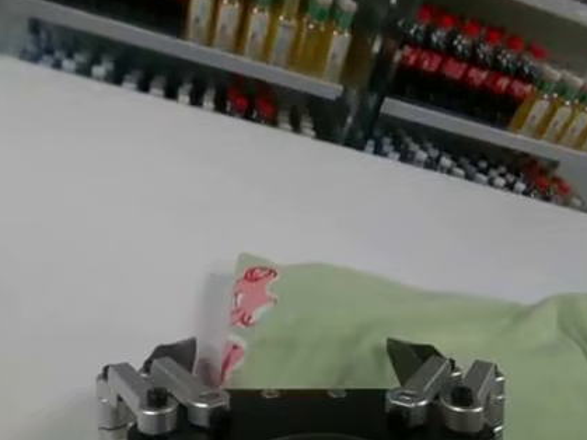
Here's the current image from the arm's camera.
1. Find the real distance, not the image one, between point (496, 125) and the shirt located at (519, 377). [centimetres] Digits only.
120.7
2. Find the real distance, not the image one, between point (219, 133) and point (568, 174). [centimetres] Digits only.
165.7
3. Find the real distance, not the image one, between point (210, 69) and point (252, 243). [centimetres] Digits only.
121.6
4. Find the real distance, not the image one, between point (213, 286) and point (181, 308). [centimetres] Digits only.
3.1
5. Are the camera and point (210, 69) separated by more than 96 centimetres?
yes
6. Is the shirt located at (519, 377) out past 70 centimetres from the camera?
no
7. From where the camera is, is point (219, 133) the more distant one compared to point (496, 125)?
no
